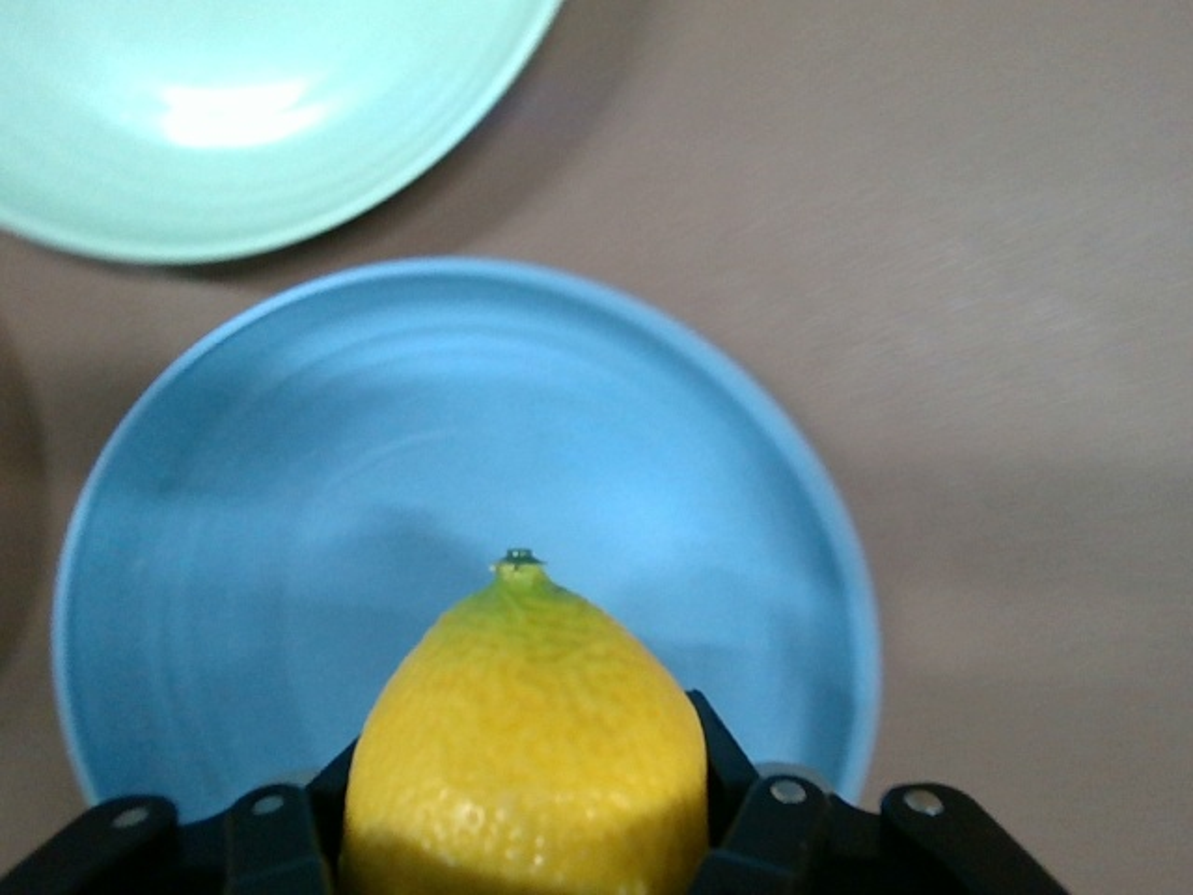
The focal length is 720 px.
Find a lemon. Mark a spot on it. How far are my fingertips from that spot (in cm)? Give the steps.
Where the fingertips would meet: pixel (553, 713), depth ≈ 16.4 cm
Lemon: pixel (528, 759), depth ≈ 10.2 cm
Ahead = object depth - fingertip depth = 10.2 - 16.4 = -6.2 cm
Right of the fingertips ≈ 0.1 cm
Down from the fingertips ≈ -1.6 cm
Straight-line distance = √(ahead² + right² + down²) = √((-6.2)² + 0.1² + (-1.6)²) = 6.4 cm
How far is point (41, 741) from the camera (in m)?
0.211
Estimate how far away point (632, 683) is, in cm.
11.6
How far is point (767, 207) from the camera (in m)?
0.181
